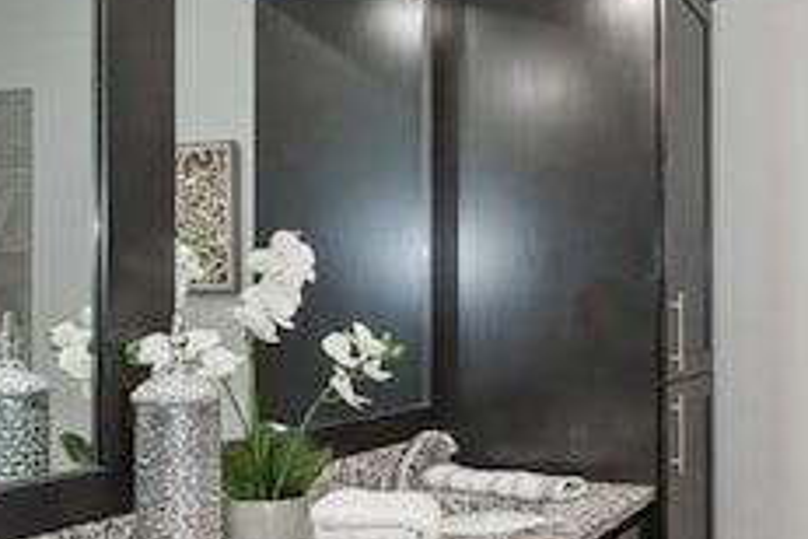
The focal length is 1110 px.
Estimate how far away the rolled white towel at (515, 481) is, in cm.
248.2
